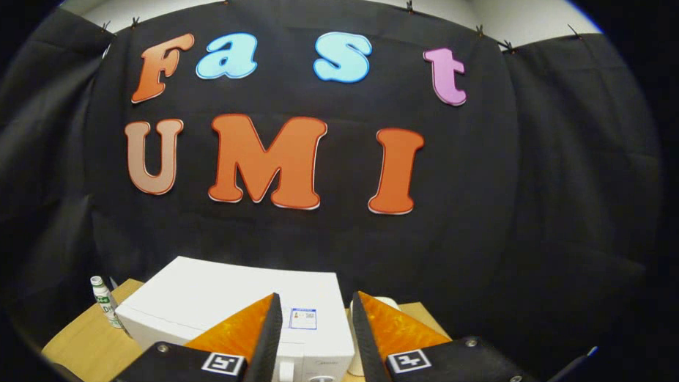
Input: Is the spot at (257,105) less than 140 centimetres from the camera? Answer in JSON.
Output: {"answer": true}
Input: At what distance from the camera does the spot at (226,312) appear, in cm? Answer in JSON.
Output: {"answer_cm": 31.1}
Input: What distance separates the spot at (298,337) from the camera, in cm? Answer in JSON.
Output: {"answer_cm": 28.3}
